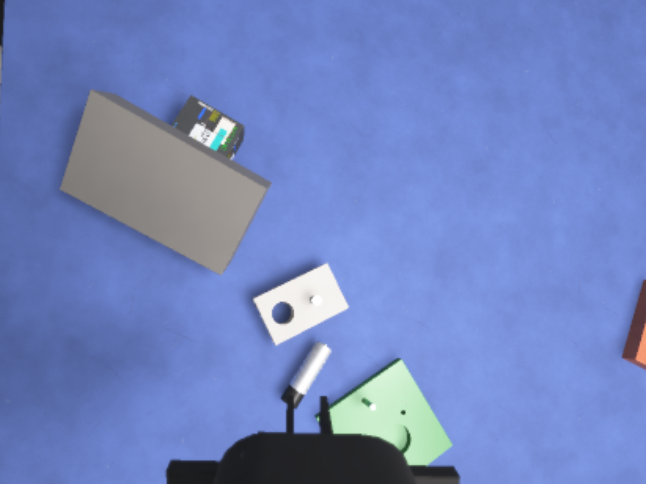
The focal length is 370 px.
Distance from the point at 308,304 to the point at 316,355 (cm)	5.0
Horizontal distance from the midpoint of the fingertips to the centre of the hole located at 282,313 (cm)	4.1
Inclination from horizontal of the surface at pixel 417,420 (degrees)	0
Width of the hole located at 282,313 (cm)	2.2
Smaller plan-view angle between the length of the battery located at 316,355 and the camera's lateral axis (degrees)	57
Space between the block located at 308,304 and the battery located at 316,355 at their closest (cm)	1.6
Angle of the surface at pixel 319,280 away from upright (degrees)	90
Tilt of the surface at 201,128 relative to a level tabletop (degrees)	0
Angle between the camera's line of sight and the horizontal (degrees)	73
